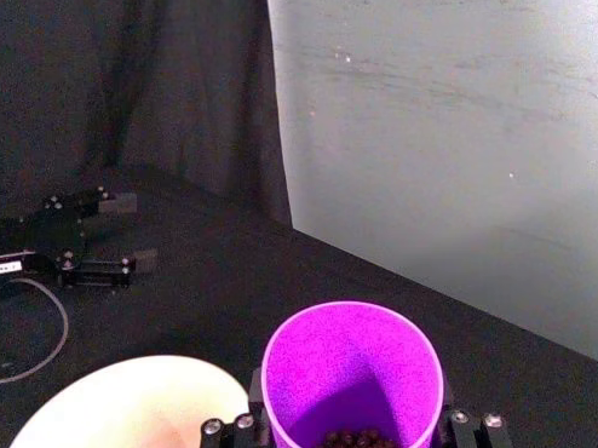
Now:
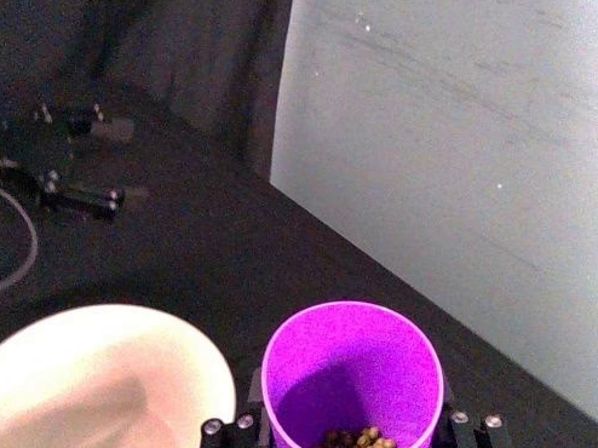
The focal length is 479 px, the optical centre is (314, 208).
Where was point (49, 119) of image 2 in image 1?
[58, 206]
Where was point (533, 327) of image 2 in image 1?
[584, 310]
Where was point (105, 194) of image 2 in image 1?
[119, 262]
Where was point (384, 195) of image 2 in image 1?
[403, 212]
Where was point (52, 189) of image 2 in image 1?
[68, 267]
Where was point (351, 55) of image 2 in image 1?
[339, 87]
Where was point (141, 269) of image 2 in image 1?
[169, 327]
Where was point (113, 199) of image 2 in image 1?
[125, 264]
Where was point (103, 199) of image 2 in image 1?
[117, 266]
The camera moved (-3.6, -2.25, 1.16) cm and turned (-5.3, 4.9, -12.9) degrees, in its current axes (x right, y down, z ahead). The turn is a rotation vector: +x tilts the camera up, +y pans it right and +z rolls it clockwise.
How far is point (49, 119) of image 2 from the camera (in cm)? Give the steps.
In image 1: (58, 206)
Lens distortion: small
Corrected for the turn = (58, 206) rotated by (5.3, -4.9, 12.9) degrees = (13, 95)
Disparity in x = 13 - 49 = -36 px
Pixels from centre = 13 - 314 = -301 px
Depth = (focal length * move right - pixels from centre * move ahead) / disparity = (479 * (-3.6) - (-301) * 1.16) / (-36) = (-1724.4 - (-349.16)) / (-36) = -1375.24 / (-36) = 38.2 cm
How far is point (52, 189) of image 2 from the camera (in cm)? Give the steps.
In image 1: (68, 267)
Lens distortion: small
Corrected for the turn = (68, 267) rotated by (5.3, -4.9, 12.9) degrees = (12, 161)
Disparity in x = 12 - 52 = -40 px
Pixels from centre = 12 - 314 = -302 px
Depth = (focal length * move right - pixels from centre * move ahead) / disparity = (479 * (-3.6) - (-302) * 1.16) / (-40) = (-1724.4 - (-350.32)) / (-40) = -1374.08 / (-40) = 34.4 cm
